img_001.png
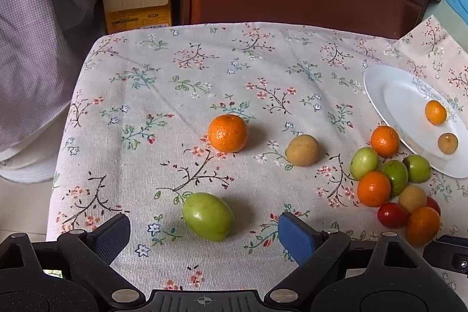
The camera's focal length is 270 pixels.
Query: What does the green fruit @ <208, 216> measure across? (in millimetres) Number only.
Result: 34
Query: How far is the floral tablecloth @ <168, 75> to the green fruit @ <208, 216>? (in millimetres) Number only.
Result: 183
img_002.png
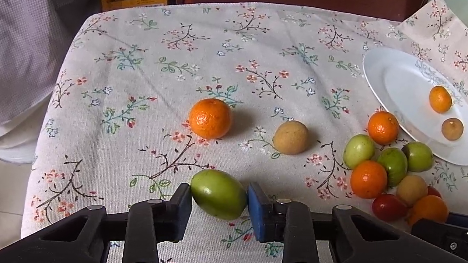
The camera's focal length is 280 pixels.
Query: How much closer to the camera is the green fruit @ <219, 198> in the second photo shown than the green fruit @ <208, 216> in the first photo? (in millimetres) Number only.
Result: 26
